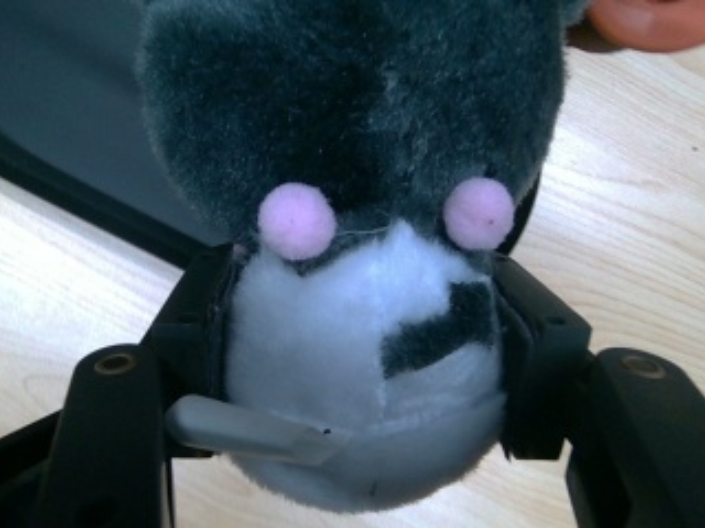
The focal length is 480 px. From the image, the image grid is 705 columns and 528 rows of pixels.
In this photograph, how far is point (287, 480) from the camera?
7.5 centimetres

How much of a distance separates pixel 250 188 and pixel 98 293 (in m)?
0.19

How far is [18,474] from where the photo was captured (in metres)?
0.06

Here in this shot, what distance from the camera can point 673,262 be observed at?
251 millimetres

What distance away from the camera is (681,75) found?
9.57 inches

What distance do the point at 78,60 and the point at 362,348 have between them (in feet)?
0.71

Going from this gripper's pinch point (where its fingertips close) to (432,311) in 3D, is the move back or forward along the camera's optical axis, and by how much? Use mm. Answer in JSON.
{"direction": "back", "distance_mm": 40}

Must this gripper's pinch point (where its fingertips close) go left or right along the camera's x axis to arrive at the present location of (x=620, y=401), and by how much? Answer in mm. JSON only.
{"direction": "right", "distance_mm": 35}

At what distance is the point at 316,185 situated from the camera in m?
0.07

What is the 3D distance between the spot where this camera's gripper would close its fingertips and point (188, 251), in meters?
0.13

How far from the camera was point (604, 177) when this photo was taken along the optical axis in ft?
0.80

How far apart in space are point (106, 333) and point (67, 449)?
0.642 feet

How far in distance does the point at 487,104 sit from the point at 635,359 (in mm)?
43

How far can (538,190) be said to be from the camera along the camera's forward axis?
239mm

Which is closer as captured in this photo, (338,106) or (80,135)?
(338,106)

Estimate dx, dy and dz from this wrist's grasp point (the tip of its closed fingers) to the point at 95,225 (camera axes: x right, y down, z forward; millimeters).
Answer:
(-121, -25, 105)

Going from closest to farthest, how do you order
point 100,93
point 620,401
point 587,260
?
point 620,401 < point 100,93 < point 587,260

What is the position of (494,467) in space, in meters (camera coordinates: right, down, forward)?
(0.072, 0.104, 0.251)

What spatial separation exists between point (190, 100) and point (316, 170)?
2.0 centimetres

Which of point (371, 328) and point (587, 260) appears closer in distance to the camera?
point (371, 328)

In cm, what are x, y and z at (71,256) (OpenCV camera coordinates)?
(-13.6, -0.4, 22.0)

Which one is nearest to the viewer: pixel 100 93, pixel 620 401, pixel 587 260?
pixel 620 401

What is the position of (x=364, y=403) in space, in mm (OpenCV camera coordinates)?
(2, 20, 68)

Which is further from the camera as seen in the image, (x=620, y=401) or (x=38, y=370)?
(x=38, y=370)

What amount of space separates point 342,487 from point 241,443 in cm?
1.7

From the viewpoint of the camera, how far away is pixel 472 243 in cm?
7.2

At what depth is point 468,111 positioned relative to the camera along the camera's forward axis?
69mm
